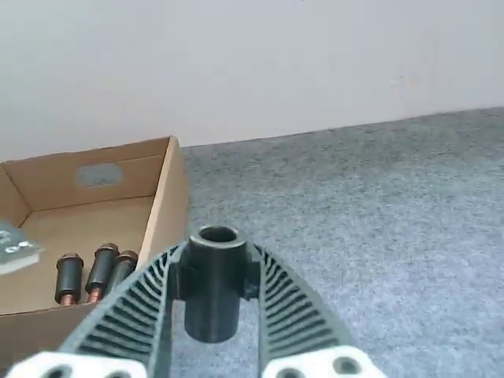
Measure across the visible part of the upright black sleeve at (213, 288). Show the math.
Real span ≈ 4.2 cm
Edge pixels: (211, 343), (216, 226)
Span in the image = sqrt((216 - 211)^2 + (343 - 226)^2) = 117 px
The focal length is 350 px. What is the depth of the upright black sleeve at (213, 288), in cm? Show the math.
Depth = focal length * real span / span in the image = 350 * 4.2 / 117 = 12.6 cm
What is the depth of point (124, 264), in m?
0.291
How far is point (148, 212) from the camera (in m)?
0.378
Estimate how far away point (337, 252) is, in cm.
29.4
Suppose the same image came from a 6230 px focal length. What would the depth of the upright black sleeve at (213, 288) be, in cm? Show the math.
Depth = focal length * real span / span in the image = 6230 * 4.2 / 117 = 223.6 cm
